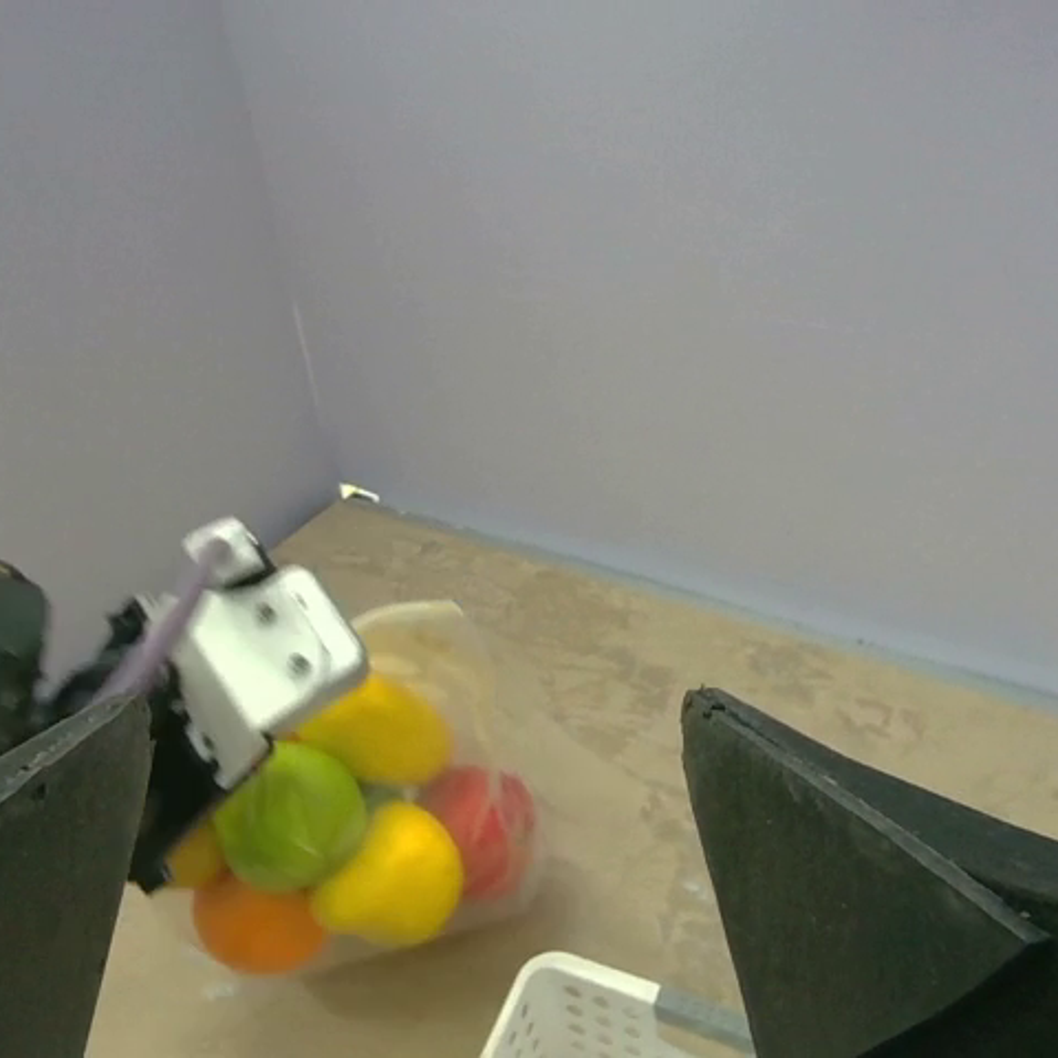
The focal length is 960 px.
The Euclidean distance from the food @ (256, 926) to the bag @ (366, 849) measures 7cm.
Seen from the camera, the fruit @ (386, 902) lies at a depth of 48cm.
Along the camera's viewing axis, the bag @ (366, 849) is 48cm out.
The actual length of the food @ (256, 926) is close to 7cm.
